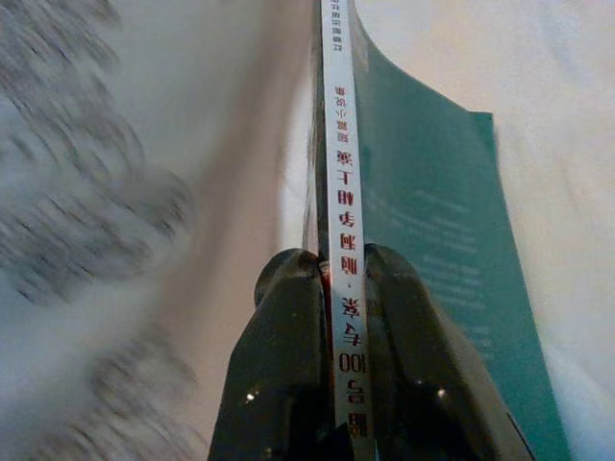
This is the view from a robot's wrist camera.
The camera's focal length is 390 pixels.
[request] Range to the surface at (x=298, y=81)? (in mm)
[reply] 491 mm
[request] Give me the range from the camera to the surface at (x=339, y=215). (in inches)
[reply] 3.4 in
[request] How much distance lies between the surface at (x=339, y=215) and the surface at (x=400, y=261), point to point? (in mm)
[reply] 17 mm
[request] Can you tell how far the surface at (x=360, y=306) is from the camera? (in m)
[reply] 0.080 m
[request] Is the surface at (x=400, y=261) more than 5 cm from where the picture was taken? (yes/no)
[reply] Yes
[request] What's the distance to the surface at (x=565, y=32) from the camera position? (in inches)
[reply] 9.9 in
